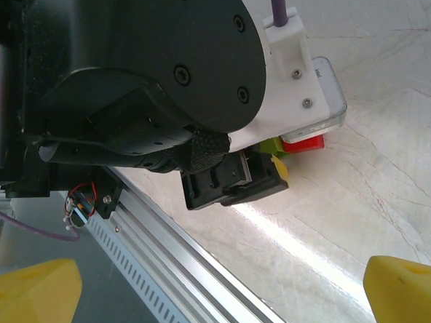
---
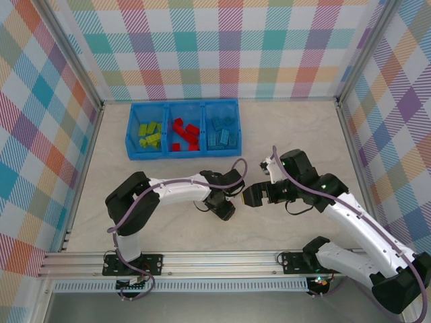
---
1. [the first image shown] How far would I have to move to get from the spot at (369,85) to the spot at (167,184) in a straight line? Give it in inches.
10.2 inches
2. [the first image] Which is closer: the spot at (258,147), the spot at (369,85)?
the spot at (258,147)
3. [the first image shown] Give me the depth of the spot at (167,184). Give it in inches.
15.1 inches
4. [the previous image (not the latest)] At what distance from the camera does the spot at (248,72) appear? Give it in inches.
4.1 inches
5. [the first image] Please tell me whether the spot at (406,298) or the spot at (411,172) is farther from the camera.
the spot at (411,172)
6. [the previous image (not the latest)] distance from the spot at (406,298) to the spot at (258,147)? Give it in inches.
5.7 inches
